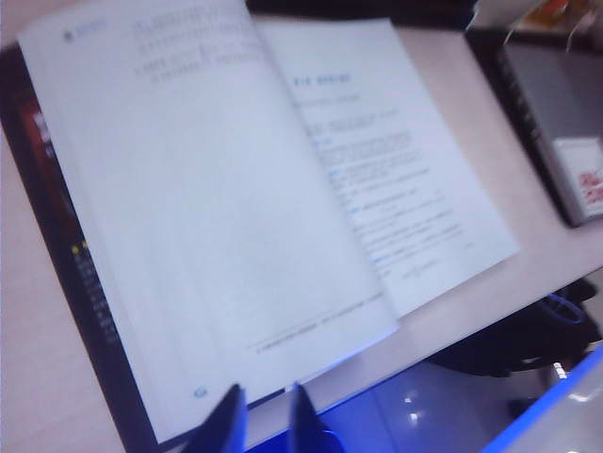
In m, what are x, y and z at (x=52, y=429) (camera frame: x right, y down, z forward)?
(-0.127, 0.100, 0.211)

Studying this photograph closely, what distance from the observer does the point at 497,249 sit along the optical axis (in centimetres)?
38.0

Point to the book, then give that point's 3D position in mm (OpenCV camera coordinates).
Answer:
[236,189], at (-41, -22, 240)

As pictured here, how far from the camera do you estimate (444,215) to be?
363 millimetres

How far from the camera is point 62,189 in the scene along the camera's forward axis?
0.806 ft

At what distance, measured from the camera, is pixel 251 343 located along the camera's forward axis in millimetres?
218

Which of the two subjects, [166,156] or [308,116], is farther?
[308,116]

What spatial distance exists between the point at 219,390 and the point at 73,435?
76 millimetres

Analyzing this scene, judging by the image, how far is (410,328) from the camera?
0.32 meters

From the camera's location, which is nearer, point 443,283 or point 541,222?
point 443,283

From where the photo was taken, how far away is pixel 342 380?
0.28 m

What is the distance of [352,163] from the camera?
1.110ft

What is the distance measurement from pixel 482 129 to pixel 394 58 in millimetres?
127

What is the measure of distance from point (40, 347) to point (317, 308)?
0.477 feet

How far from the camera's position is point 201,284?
226 mm

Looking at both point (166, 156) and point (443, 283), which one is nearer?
point (166, 156)

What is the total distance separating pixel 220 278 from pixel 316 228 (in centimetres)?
6.2

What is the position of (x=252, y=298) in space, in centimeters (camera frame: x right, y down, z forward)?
(-3.0, 3.7, 22.4)
